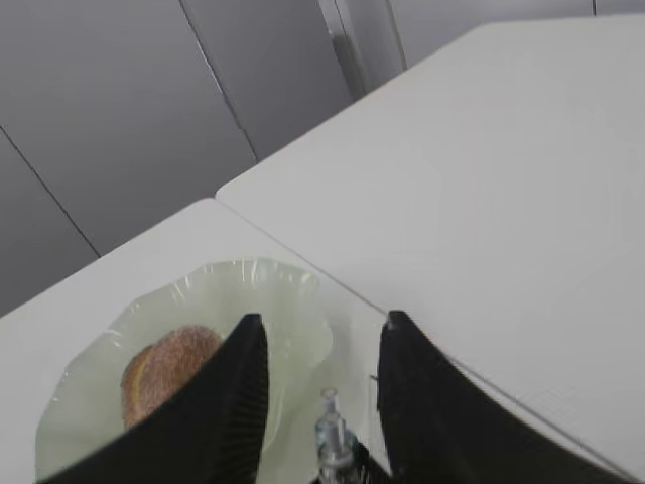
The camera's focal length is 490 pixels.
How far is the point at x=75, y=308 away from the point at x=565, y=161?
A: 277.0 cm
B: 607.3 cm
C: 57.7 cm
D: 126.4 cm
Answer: C
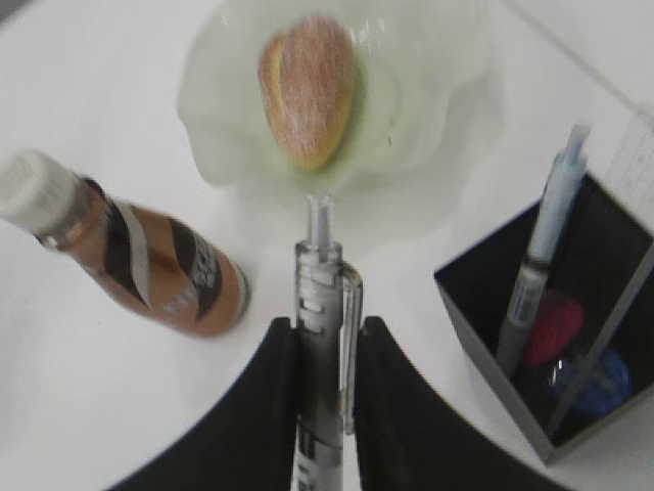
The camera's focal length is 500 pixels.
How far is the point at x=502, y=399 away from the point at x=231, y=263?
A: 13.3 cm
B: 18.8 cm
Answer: B
